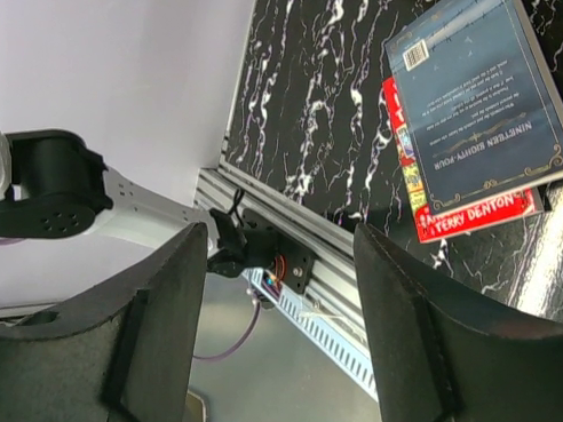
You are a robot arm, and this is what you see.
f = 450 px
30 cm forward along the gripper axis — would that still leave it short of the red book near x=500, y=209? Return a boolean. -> false
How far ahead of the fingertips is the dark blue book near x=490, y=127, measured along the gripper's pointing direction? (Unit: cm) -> 21.2 cm
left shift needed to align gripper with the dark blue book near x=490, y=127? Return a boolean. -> false
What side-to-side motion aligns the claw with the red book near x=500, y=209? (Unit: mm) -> right: 202 mm
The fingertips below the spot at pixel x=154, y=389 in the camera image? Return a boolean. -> false
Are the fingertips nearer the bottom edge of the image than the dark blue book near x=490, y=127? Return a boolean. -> true
